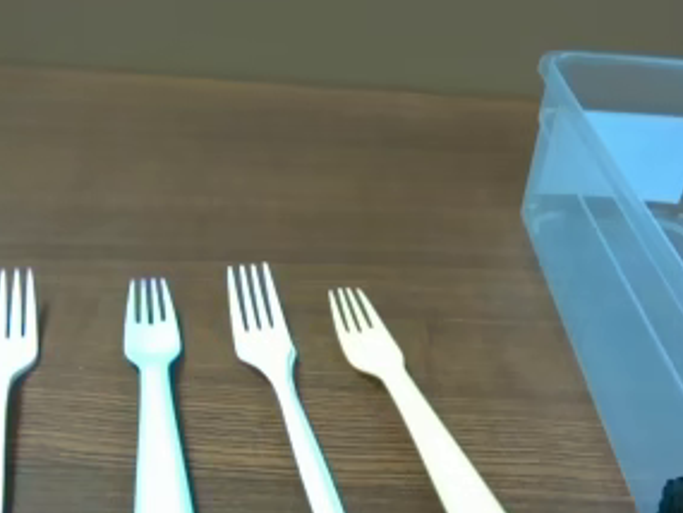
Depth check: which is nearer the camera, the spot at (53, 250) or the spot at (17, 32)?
The spot at (53, 250).
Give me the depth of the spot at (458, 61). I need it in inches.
Approximately 24.4 inches.
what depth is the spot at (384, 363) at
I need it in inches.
Approximately 14.2 inches.
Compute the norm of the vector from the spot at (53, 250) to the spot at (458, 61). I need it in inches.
Approximately 14.1 inches.
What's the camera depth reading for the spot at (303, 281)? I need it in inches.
Approximately 16.3 inches.
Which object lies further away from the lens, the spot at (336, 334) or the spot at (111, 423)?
The spot at (336, 334).
